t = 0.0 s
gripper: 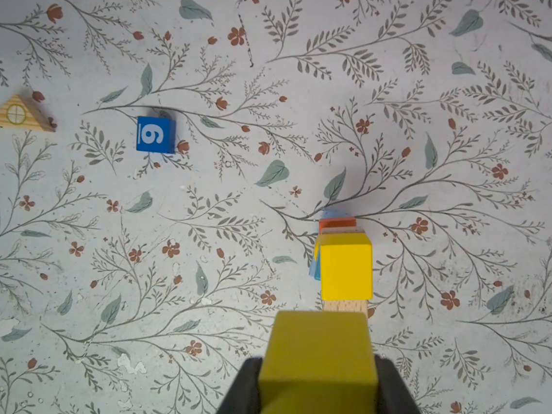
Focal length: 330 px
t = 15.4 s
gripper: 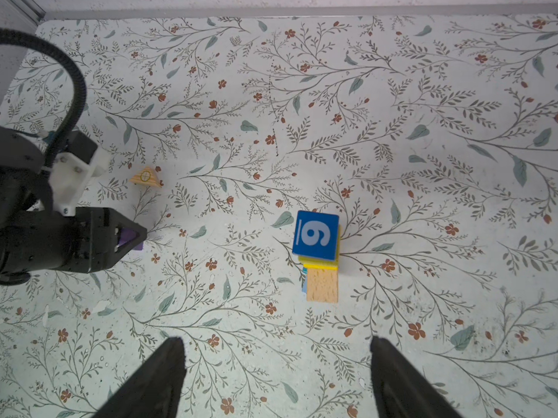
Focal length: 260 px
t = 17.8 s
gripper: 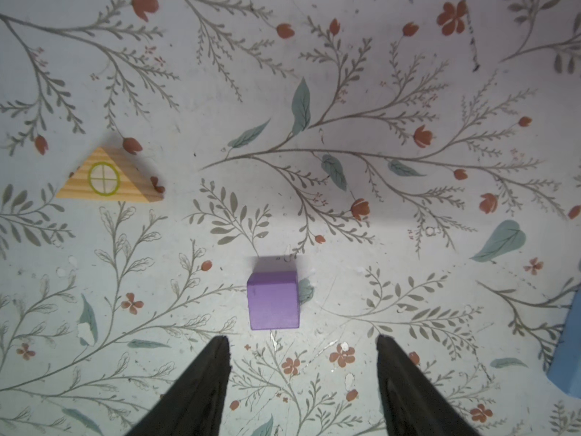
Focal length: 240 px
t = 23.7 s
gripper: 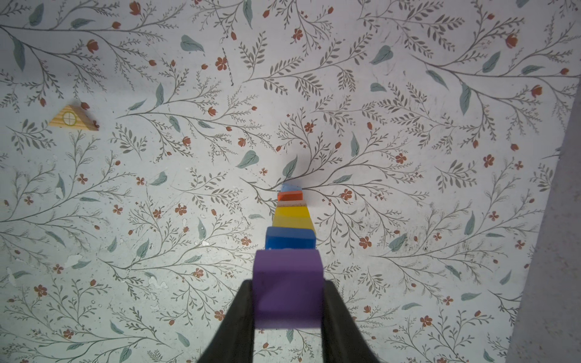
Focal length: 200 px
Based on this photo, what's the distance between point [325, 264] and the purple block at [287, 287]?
248 millimeters.
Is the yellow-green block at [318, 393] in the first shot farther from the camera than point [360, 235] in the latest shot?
No.
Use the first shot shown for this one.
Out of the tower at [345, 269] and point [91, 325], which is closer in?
The tower at [345, 269].
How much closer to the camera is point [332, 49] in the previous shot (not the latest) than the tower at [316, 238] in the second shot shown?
44 millimeters.
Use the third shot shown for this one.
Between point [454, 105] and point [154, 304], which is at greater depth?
Point [154, 304].
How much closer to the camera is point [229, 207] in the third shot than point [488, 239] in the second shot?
166 millimeters.
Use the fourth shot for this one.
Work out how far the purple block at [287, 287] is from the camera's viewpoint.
86 millimeters.
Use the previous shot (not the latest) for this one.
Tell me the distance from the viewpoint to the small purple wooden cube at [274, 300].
148 millimeters.
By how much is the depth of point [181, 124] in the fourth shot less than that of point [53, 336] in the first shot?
81 millimeters.
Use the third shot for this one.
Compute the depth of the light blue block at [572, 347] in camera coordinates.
144 millimeters.
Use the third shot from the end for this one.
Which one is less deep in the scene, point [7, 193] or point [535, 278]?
Point [7, 193].
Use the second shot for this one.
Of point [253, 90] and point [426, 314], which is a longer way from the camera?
Point [253, 90].
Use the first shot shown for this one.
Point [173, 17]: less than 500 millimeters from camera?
Yes.
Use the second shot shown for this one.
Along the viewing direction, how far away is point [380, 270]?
334 millimeters.
